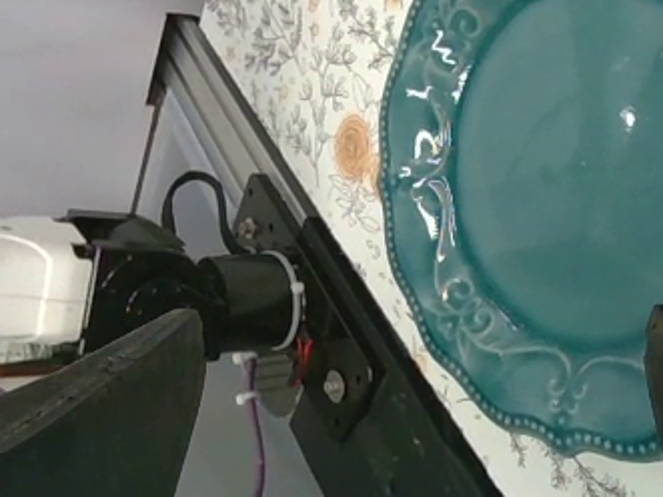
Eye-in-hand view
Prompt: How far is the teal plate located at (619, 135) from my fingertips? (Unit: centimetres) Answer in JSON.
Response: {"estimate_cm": 15.0}

